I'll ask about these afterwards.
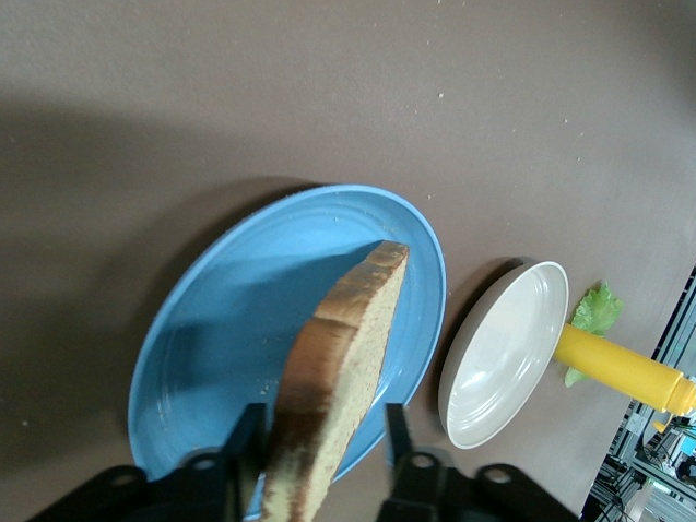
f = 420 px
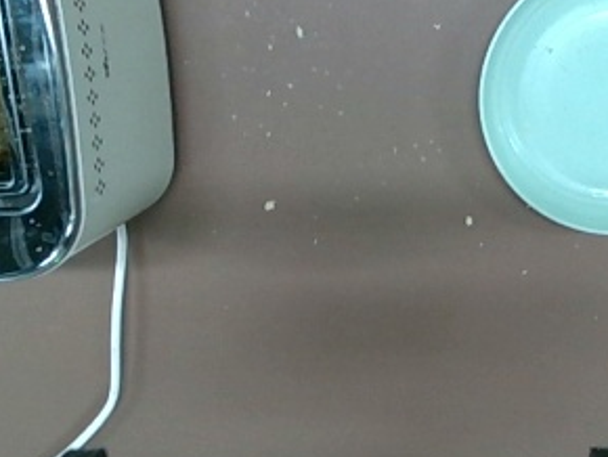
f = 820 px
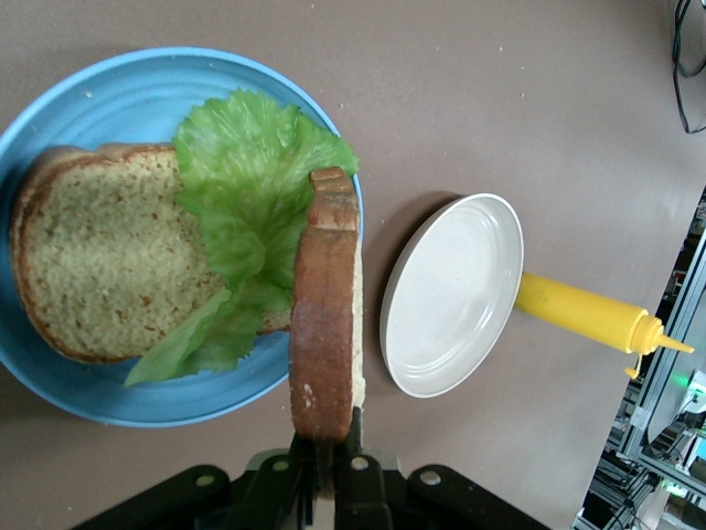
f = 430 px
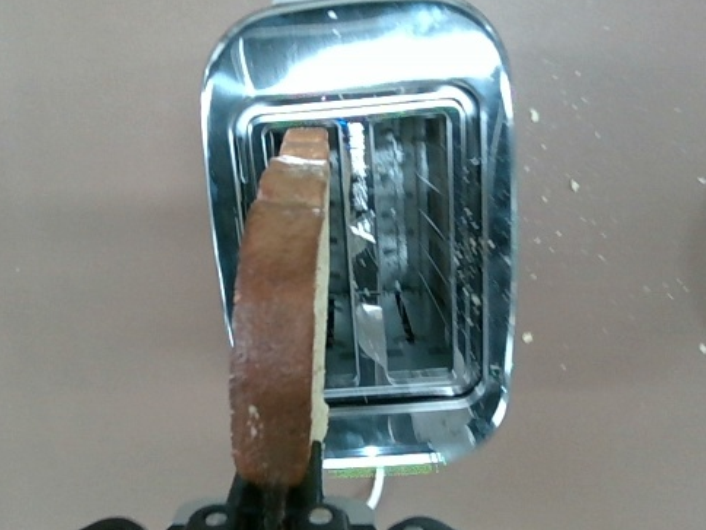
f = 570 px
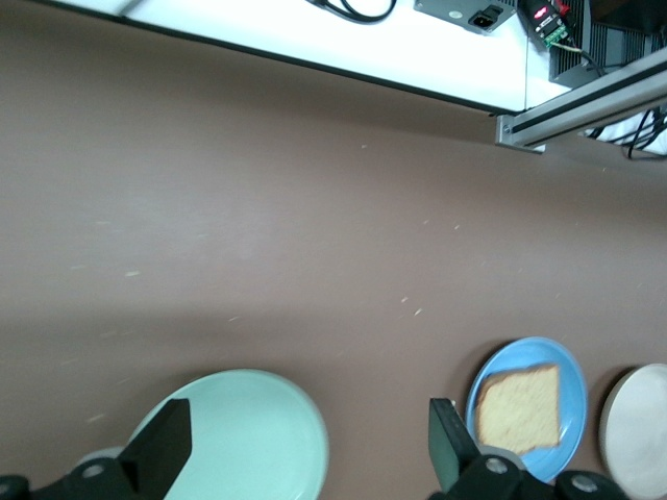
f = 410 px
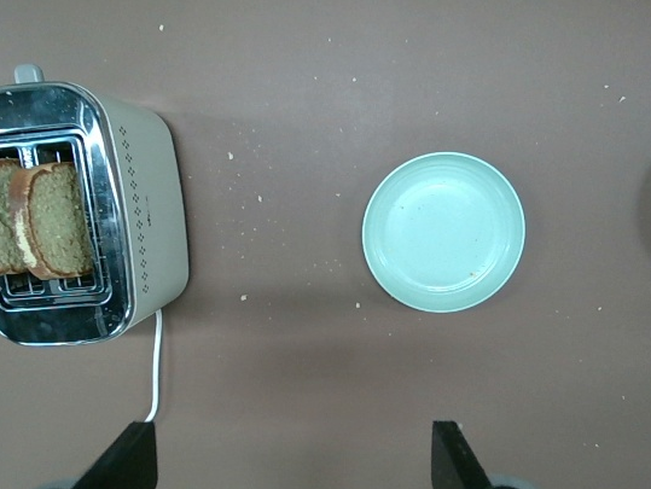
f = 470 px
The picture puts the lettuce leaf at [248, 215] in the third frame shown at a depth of twenty-one centimetres.
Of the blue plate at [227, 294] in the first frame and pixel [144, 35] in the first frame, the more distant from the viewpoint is the blue plate at [227, 294] in the first frame.
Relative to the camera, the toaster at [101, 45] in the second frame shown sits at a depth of forty-nine centimetres.
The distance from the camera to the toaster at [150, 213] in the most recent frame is fifty centimetres.
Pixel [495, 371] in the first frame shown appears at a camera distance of forty-five centimetres.
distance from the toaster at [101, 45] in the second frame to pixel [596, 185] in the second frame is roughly thirty-five centimetres
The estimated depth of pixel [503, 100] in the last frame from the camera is fifty-seven centimetres.
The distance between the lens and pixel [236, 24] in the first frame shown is seventeen centimetres.
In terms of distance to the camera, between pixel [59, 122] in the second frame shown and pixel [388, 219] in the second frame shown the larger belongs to pixel [388, 219] in the second frame shown.
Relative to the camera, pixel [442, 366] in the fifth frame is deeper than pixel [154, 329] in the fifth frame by twelve centimetres.
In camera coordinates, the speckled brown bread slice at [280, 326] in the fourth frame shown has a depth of twelve centimetres.
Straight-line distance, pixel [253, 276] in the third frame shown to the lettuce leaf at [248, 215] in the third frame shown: three centimetres.
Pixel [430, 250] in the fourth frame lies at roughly twenty-nine centimetres from the camera.
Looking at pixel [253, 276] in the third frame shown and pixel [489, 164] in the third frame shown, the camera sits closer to pixel [253, 276] in the third frame shown.
